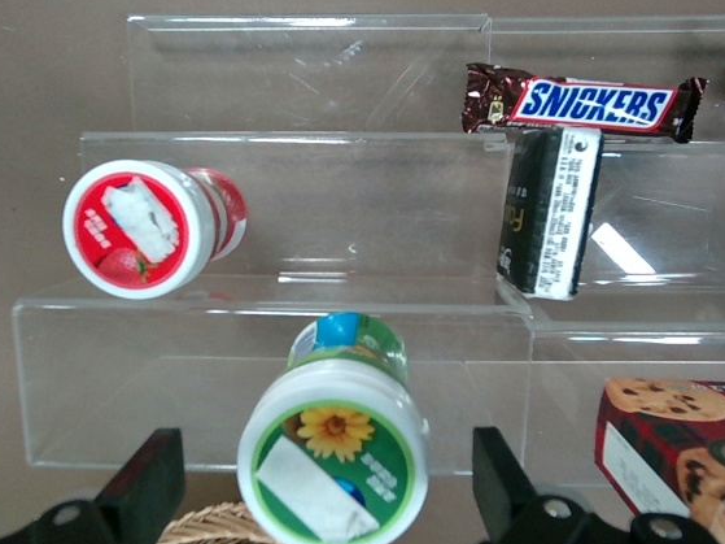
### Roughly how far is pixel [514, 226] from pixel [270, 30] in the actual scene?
About 223mm

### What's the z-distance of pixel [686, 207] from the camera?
About 348mm

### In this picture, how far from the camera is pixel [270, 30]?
About 339mm

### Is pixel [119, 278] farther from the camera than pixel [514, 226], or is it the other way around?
Pixel [514, 226]

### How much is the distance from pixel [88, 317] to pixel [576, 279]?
About 219mm

